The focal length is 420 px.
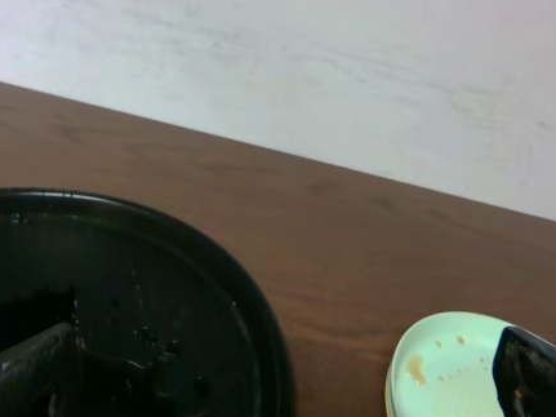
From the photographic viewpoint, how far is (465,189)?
2.025 ft

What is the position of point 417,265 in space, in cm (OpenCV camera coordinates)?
(14.9, 6.1, 44.4)

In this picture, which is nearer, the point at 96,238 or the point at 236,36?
the point at 96,238

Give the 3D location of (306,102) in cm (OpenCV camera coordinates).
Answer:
(3.9, -14.5, 57.7)

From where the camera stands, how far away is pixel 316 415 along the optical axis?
0.269 metres

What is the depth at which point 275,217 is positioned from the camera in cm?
46.1

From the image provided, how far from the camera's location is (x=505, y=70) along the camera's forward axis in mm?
530

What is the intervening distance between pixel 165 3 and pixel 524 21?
445mm

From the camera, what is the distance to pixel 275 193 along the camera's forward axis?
510 millimetres

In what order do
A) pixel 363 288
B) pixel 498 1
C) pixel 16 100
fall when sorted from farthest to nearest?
pixel 16 100 → pixel 498 1 → pixel 363 288

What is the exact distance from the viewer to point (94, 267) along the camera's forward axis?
33.6 centimetres

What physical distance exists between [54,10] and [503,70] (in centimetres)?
59.3

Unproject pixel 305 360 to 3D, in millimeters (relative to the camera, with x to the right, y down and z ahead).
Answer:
(20, 111, 305)

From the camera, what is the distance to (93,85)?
1.970ft

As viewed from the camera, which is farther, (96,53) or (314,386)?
(96,53)

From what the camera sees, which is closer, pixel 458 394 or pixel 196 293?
pixel 458 394

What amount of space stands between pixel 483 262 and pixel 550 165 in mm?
222

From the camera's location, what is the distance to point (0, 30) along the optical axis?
57.8 cm

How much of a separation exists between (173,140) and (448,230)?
38.0 cm

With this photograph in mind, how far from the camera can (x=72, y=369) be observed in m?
0.093

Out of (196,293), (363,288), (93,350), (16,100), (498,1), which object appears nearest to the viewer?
(93,350)

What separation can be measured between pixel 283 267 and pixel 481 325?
17.3 cm

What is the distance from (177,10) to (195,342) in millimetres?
429
